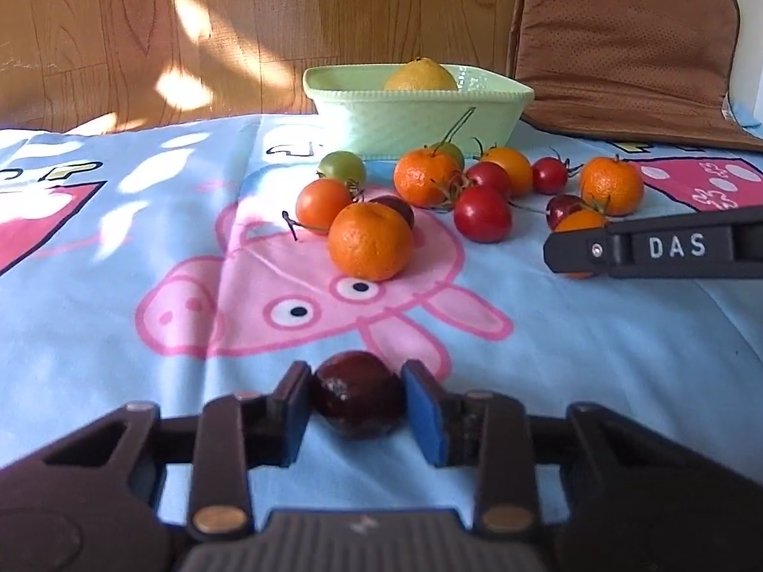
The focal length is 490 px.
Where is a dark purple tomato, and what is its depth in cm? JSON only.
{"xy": [358, 394], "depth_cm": 13.7}
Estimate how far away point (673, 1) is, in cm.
47.3
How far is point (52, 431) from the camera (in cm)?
14.3
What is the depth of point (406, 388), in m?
0.141
